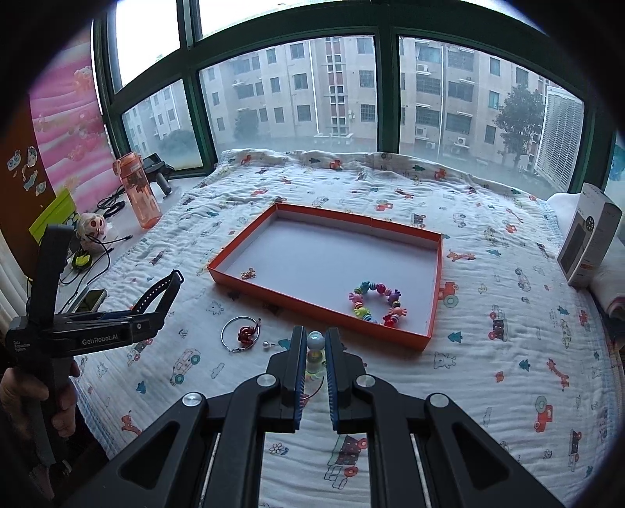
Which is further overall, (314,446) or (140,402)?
(140,402)

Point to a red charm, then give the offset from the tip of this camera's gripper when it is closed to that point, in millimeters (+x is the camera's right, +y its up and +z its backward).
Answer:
(242,332), offset (-82, -34, -129)

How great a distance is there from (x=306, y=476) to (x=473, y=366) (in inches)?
8.05

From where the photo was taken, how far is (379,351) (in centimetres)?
24.1

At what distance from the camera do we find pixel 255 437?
55 mm

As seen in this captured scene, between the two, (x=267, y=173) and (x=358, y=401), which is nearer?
(x=358, y=401)

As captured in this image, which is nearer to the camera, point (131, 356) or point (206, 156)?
point (131, 356)

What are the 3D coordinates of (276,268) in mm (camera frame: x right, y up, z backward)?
(-55, 3, -351)

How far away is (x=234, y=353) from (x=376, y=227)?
0.283m

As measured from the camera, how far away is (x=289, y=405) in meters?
0.073

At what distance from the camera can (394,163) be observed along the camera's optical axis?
537 millimetres

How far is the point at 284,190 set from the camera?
1.757 feet

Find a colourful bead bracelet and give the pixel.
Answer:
(377,305)

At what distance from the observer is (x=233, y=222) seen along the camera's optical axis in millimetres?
465

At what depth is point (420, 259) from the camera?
1.102 ft

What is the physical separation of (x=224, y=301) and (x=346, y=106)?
562mm

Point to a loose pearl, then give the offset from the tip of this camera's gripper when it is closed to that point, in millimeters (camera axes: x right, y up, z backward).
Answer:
[266,345], offset (-54, -47, -125)

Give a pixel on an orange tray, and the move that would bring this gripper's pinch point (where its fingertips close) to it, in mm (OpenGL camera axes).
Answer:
[313,309], offset (-2, -6, -135)

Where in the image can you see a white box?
(590, 238)

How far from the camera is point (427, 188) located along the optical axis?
0.492 metres

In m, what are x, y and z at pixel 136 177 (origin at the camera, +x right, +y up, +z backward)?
(-0.457, 0.240, -0.461)

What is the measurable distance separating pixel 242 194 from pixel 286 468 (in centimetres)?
55.0
